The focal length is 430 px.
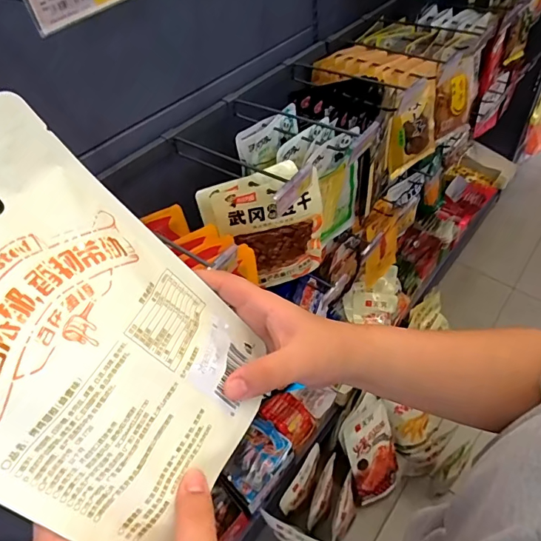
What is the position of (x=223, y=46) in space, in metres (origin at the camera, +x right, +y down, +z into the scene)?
(-0.080, -0.380, 0.696)

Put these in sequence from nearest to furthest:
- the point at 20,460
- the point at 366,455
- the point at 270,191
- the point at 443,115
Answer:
the point at 20,460
the point at 270,191
the point at 443,115
the point at 366,455

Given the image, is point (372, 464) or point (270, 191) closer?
point (270, 191)

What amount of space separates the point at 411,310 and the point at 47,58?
118.9 cm

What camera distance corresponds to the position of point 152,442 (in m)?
0.255

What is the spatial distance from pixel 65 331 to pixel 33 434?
0.169 feet

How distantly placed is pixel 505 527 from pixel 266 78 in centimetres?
79.2

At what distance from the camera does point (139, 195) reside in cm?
79.6

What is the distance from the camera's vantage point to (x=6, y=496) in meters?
0.219

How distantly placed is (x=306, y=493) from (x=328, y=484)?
65 mm

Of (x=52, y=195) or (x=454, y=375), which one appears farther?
(x=454, y=375)

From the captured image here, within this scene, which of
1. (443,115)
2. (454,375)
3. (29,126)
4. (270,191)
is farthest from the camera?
(443,115)

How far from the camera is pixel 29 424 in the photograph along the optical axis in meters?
0.226

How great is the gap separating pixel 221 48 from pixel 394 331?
0.580 m

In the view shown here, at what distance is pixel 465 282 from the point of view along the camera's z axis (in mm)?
1676

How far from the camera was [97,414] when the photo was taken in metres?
0.239

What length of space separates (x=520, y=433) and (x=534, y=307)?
5.264 ft

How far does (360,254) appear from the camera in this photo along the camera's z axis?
104.0 cm

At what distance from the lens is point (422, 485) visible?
120.5 centimetres

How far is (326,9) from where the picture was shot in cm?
106.5

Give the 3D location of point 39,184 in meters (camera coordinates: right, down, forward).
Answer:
(-0.138, -0.052, 0.256)

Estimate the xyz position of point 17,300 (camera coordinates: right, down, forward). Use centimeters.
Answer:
(-13.3, 1.5, 23.1)
